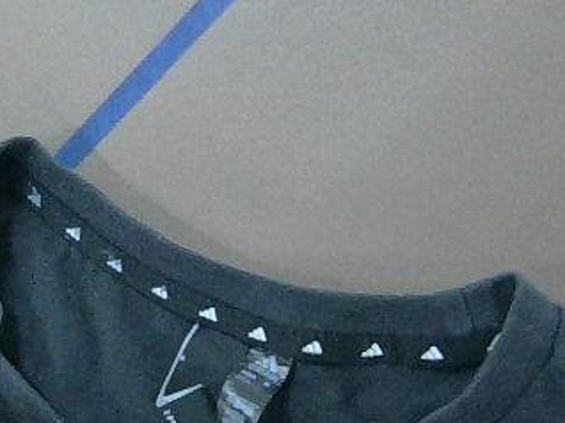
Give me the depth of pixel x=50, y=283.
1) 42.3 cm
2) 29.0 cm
2
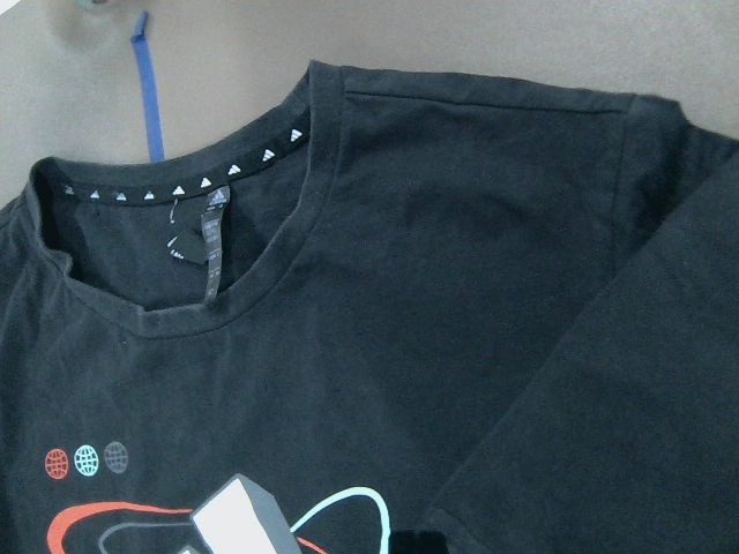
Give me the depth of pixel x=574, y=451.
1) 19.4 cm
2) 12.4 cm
1
